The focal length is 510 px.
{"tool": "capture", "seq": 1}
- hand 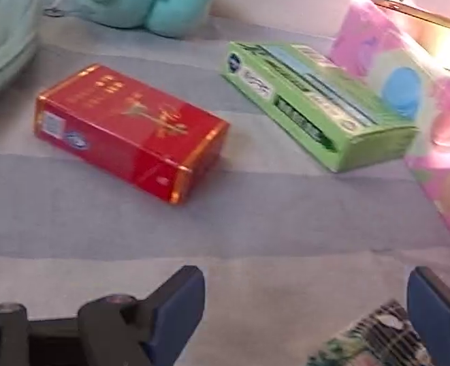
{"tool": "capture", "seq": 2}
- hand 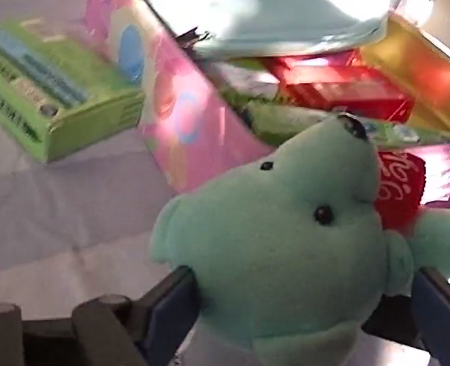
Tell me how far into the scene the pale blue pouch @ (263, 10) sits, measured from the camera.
41.2 cm
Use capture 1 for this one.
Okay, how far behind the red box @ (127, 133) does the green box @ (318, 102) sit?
7.2 cm
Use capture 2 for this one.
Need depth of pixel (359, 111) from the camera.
37.3 cm
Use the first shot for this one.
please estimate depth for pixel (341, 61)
45.7 cm
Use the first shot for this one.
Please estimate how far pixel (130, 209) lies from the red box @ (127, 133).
3.6 cm
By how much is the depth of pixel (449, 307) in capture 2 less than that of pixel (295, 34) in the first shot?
39.7 cm
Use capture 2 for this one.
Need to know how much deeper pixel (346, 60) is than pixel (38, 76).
12.0 cm
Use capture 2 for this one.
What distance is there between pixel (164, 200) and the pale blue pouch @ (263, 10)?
20.7 cm
